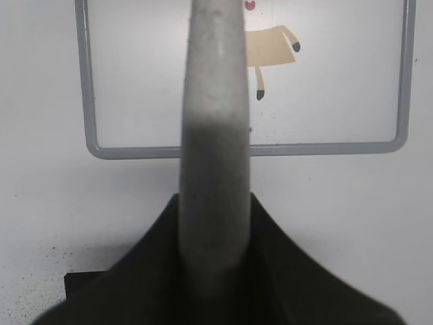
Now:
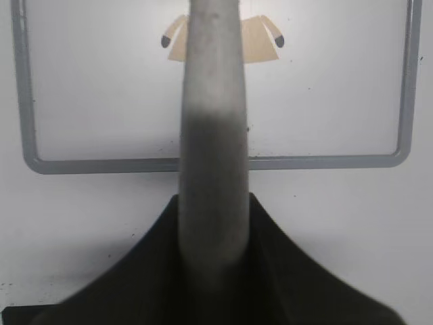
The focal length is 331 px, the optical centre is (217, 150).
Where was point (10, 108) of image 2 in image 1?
[74, 105]
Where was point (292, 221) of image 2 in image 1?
[308, 198]
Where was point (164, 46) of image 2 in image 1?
hidden
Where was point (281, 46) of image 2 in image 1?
[297, 50]
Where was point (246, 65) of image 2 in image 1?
[268, 67]
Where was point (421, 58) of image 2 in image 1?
[415, 60]
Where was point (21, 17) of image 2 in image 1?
[85, 29]
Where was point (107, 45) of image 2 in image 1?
[155, 52]
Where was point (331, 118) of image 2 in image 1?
[340, 110]
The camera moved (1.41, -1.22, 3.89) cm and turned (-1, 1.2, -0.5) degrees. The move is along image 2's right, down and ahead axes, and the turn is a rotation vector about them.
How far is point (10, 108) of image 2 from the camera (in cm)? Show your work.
Same point in image 1: (74, 105)
Lens distortion: small
Without the rotation = (74, 105) rotated by (1, -1.2, 0.5) degrees = (66, 97)
Shift in x = 66 - 10 = 56 px
Pixels from centre = 66 - 217 = -151 px
Depth = (focal length · move right - pixels from centre · move ahead) / shift = (331 · 1.41 - (-151) · 3.89) / 56 = (466.71 - (-587.39)) / 56 = 1054.1 / 56 = 18.8 cm
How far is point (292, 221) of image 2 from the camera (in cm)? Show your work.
Same point in image 1: (308, 198)
Lens distortion: small
Without the rotation = (308, 198) rotated by (1, -1.2, 0.5) degrees = (300, 193)
Shift in y = 193 - 221 = -28 px
Pixels from centre = 193 - 150 = 43 px
Depth = (focal length · move down - pixels from centre · move ahead) / shift = (331 · (-1.22) - 43 · 3.89) / (-28) = (-403.82 - 167.27) / (-28) = -571.09 / (-28) = 20.4 cm
